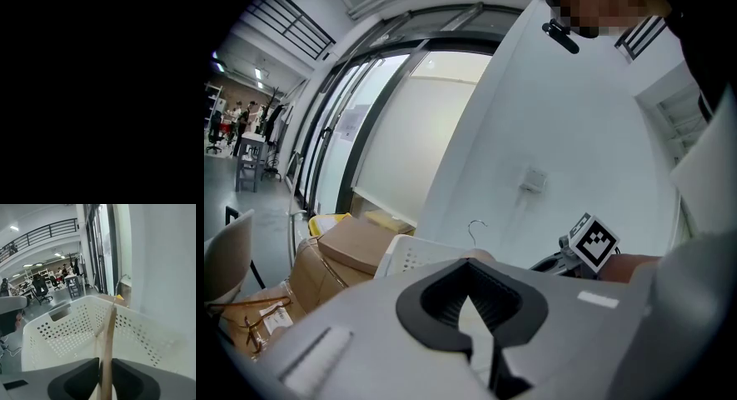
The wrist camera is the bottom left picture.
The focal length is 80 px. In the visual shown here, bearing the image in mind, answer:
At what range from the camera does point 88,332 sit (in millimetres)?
379

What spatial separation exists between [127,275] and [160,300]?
1.008m

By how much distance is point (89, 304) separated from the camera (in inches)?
13.68

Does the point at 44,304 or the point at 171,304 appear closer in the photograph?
the point at 171,304

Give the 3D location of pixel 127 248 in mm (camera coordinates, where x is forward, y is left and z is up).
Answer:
(994, -361, 707)

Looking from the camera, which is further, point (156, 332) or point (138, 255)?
point (138, 255)

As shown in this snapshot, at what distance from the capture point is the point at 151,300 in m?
0.302

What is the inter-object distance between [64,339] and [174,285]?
0.439 metres

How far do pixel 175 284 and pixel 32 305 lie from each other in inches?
193.73

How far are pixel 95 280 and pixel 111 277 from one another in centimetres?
210.7

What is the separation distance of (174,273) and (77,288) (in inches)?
132.24

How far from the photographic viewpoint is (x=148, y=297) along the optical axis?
312mm

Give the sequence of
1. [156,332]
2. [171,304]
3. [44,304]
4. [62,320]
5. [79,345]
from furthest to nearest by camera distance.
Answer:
[44,304], [79,345], [62,320], [171,304], [156,332]

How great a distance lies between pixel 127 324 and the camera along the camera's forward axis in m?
0.242

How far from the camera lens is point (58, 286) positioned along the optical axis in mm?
5094

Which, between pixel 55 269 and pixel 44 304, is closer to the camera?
pixel 44 304

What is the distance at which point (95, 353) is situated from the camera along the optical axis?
33.1cm

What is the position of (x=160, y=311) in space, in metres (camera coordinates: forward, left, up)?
(0.255, -0.230, -0.027)

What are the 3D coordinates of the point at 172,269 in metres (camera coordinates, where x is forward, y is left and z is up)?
(0.187, -0.210, 0.106)

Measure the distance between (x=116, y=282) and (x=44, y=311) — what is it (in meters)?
2.851

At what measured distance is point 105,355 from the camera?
0.095 metres

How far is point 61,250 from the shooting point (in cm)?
456.7

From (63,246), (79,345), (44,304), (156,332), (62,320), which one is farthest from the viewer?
(63,246)
